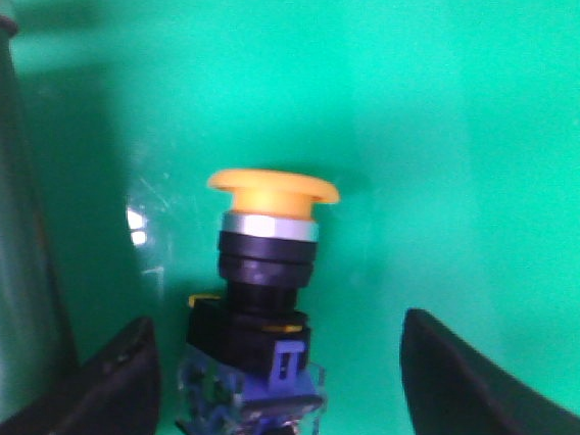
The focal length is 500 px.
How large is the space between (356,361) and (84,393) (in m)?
0.106

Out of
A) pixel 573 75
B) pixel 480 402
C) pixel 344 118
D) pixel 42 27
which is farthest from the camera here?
pixel 573 75

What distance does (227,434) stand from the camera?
0.118 m

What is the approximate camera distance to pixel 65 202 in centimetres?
14.2

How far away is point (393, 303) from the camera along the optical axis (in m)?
0.173

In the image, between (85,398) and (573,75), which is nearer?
(85,398)

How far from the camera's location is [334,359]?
16.7 centimetres

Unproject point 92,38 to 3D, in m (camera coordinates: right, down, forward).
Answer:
(-0.056, -0.051, 0.142)

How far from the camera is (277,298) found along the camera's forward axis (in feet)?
0.424

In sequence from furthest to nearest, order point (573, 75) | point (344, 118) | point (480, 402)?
point (573, 75) → point (344, 118) → point (480, 402)

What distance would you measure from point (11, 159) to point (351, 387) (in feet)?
0.404

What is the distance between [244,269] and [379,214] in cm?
6.4

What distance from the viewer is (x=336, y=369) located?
16.7 centimetres

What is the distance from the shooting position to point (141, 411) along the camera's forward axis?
0.330 feet

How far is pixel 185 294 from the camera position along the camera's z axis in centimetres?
14.9

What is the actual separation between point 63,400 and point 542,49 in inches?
7.43

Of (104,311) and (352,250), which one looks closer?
(104,311)

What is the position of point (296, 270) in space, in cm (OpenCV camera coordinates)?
(0.2, 1.4, 13.0)

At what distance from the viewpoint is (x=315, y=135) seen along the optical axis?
16.5 cm

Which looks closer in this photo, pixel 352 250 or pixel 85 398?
pixel 85 398

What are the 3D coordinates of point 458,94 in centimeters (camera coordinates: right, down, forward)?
(5.9, -4.3, 17.9)

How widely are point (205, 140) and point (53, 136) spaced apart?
0.140ft

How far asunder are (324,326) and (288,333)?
0.042m
